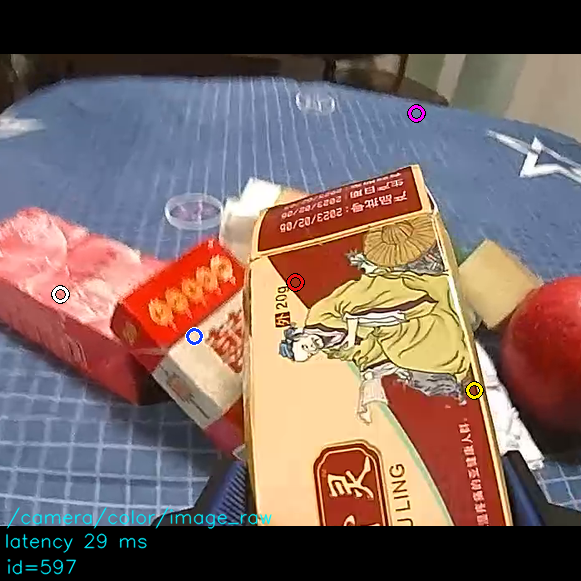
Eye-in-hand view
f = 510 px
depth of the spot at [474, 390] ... 0.101 metres.
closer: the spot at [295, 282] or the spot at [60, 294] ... The spot at [295, 282].
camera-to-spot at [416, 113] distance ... 0.525 metres.
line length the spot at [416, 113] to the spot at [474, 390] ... 0.484 metres.
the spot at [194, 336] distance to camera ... 0.174 metres.
